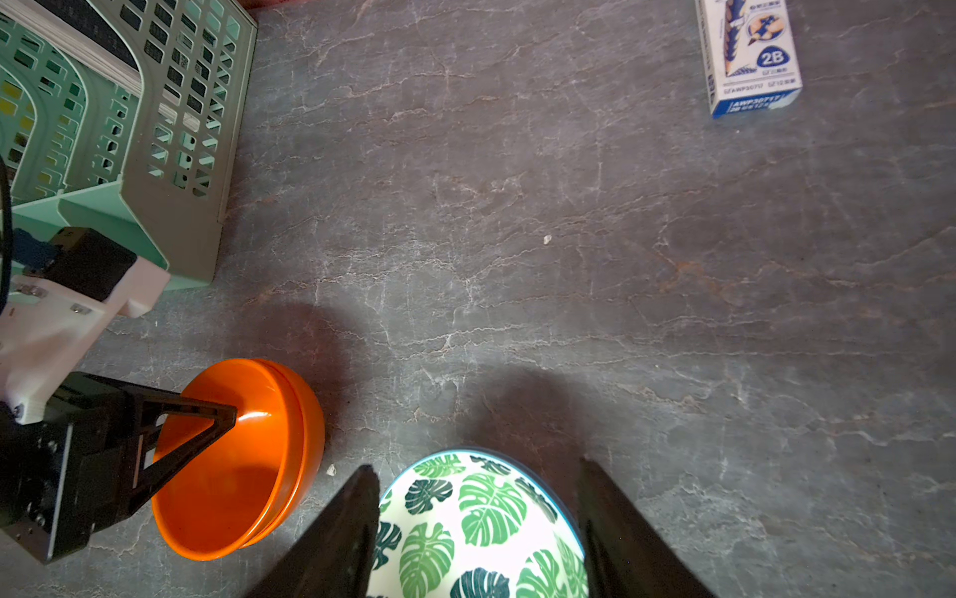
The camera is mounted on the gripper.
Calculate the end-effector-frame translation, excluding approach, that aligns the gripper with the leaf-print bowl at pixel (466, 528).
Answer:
In the plane normal to the approach direction, the tool must move to align with the leaf-print bowl at pixel (466, 528) by 0.5 centimetres to the left and 12.9 centimetres down.
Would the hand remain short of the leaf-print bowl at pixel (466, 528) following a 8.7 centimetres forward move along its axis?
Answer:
Nope
